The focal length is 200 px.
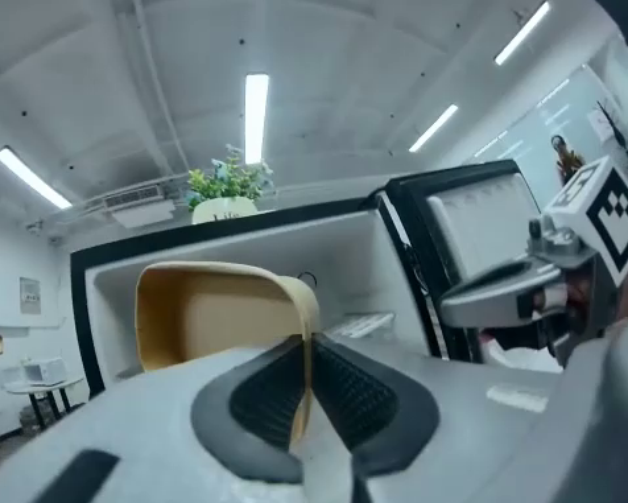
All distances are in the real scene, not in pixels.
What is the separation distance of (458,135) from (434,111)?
0.841m

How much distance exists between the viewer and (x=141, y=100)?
1.360 metres

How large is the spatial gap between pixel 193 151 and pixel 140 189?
99.3cm

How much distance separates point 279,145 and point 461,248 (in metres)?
3.714

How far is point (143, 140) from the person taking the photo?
1885 millimetres

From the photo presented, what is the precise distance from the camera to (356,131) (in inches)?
140.73

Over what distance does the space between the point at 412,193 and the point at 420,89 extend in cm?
416.5

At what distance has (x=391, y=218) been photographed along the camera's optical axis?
0.918 ft

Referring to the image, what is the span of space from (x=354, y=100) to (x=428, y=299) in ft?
12.038

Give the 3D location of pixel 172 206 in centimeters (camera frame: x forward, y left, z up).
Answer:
(259.8, 219.0, 68.3)

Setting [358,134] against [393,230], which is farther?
[358,134]

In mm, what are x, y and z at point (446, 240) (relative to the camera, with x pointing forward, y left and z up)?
(243, -178, 13)

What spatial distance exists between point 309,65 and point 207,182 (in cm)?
285.1

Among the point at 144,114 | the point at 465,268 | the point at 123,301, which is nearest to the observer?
the point at 123,301

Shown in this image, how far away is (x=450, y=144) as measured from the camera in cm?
378.5

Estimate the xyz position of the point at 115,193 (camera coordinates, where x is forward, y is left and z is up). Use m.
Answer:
(1.992, 2.821, 0.805)

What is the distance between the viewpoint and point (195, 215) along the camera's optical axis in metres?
0.284

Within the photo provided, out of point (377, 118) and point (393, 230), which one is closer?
point (393, 230)

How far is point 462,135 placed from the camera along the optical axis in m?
3.576

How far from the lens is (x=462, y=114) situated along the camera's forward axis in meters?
3.231

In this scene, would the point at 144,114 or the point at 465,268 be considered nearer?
the point at 465,268

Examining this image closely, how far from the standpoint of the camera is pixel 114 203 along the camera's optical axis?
205.7cm

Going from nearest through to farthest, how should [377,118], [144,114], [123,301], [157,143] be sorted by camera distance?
1. [123,301]
2. [144,114]
3. [157,143]
4. [377,118]
